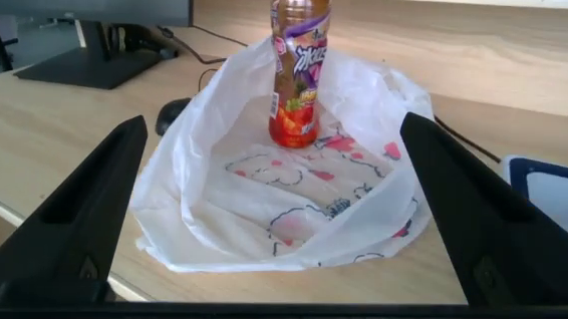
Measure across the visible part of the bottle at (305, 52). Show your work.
Actual size ≈ 5.4 cm
Edges: (277, 52), (325, 53)
Size in the image = √((325 - 277)² + (53 - 52)²) = 48 px
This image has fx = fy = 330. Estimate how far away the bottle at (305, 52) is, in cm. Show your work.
Distance from the camera = focal length × actual size / size in the image = 330 × 5.4 / 48 = 37.1 cm
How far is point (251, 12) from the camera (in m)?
0.665
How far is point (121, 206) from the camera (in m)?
0.098
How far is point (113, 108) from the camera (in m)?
0.546
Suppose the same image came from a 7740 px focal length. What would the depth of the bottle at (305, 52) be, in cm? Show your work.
Distance from the camera = focal length × actual size / size in the image = 7740 × 5.4 / 48 = 870.8 cm
